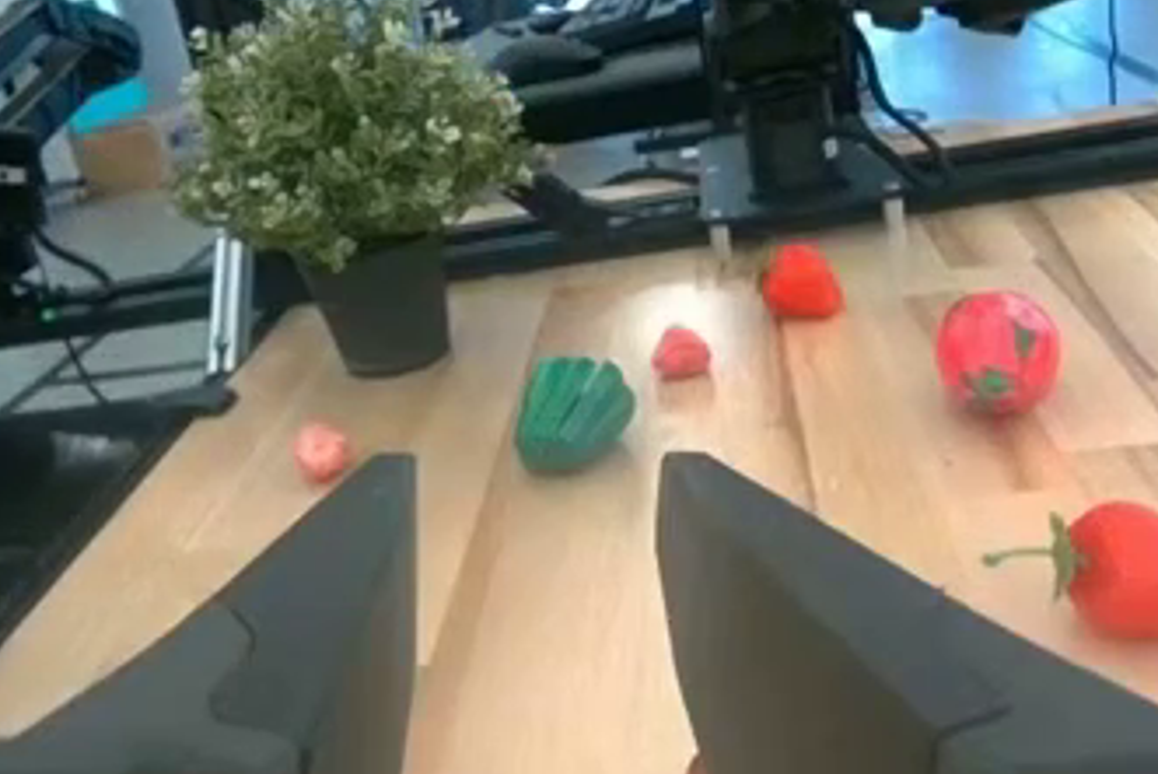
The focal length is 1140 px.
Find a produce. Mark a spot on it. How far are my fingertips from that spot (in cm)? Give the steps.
Where the fingertips would meet: at (557, 487), depth ≈ 10.9 cm
Produce: at (1138, 572), depth ≈ 32.9 cm
Ahead = object depth - fingertip depth = 32.9 - 10.9 = 22.0 cm
Right of the fingertips ≈ 19.2 cm
Down from the fingertips ≈ 6.3 cm
Straight-line distance = √(ahead² + right² + down²) = √(22.0² + 19.2² + 6.3²) = 29.9 cm
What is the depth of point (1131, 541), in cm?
33.6
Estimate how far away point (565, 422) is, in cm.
49.5
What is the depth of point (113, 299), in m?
0.884
